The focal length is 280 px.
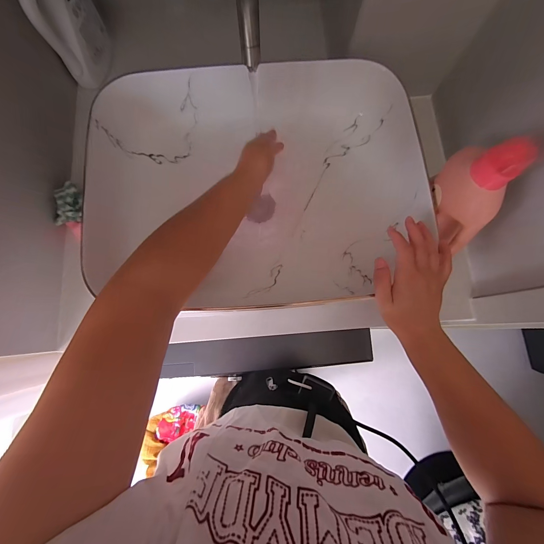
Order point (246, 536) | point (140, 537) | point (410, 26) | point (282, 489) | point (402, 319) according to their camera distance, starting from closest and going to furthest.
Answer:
point (140, 537) → point (246, 536) → point (282, 489) → point (402, 319) → point (410, 26)

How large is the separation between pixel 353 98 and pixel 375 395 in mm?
1329

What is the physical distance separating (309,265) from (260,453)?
296 millimetres

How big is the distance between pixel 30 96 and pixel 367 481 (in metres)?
0.826

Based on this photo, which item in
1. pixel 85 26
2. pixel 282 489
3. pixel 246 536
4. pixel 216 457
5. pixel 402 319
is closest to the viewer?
pixel 246 536

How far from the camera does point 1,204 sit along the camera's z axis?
20.52 inches

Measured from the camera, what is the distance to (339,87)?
0.493 metres

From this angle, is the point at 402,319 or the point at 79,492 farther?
the point at 402,319

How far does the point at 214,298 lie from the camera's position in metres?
0.421

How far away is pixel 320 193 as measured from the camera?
1.680 ft

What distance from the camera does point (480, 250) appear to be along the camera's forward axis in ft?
1.637

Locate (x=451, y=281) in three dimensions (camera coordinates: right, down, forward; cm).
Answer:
(36.3, 1.9, 56.2)

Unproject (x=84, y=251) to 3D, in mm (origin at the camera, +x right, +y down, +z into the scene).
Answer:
(-259, -28, 382)

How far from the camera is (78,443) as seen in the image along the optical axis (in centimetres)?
18.5

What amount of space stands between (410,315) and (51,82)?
807mm

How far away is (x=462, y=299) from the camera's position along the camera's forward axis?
0.534 metres

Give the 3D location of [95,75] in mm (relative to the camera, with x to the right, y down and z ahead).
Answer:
(-365, -406, 572)

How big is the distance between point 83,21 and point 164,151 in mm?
283

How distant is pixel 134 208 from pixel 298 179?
0.292 metres

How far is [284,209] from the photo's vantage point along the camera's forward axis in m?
0.511

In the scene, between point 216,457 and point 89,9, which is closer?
point 216,457

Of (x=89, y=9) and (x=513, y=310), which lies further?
(x=89, y=9)

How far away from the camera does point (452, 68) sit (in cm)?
48.1
